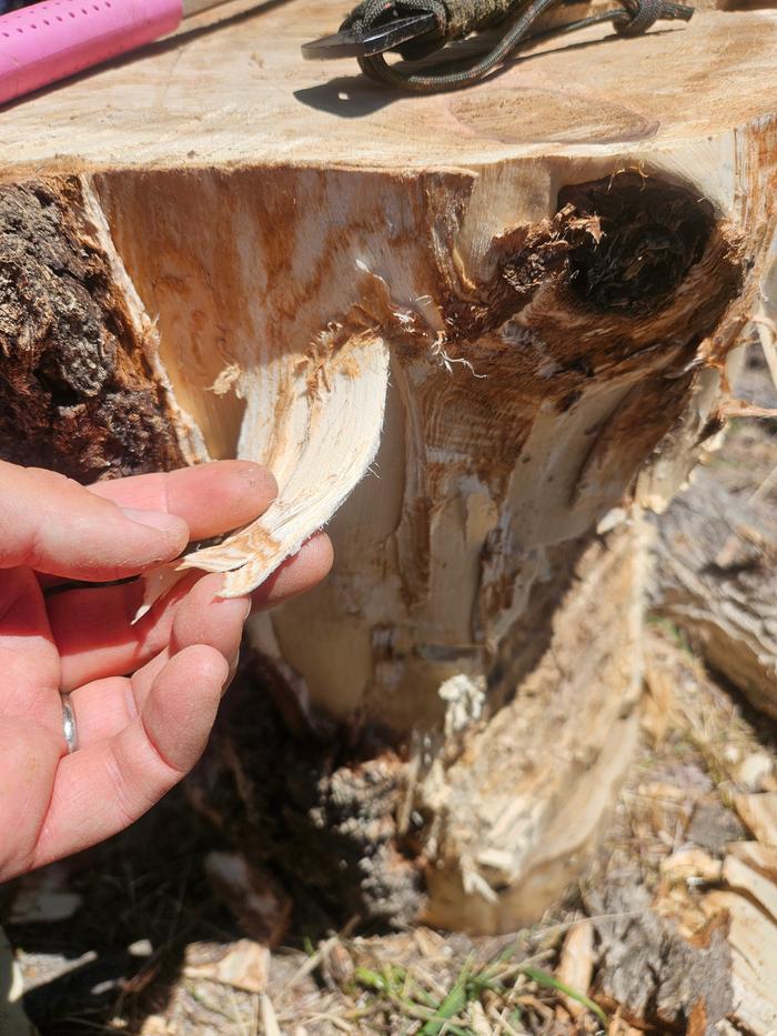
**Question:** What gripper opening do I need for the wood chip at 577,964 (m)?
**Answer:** 0.020 m

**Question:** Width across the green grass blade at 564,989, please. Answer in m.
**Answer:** 0.005 m

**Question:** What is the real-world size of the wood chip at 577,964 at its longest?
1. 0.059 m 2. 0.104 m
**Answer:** 1

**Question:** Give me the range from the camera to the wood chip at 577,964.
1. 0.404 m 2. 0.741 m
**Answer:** 2

